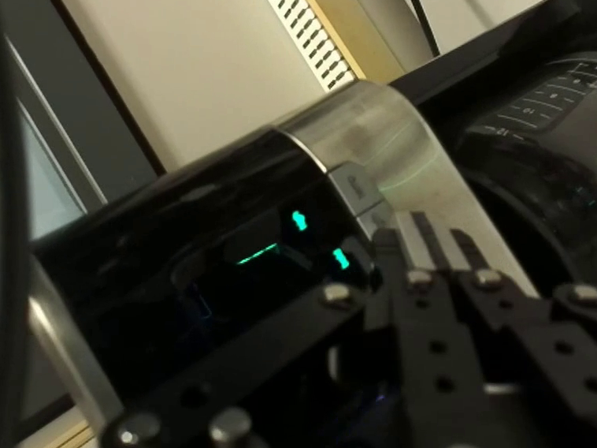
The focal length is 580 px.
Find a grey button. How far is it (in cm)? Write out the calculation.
Pixel: (349, 177)
Edge pixels: (341, 165), (369, 207)
Size in pixels = √((369 - 341)² + (207 - 165)²) = 50 px
Physical size ≈ 1.6 cm
Depth = focal length · physical size / size in pixels = 580 · 1.6 / 50 = 18.6 cm
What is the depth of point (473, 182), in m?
0.247
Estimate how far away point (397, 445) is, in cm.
8.4
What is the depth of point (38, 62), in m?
0.551
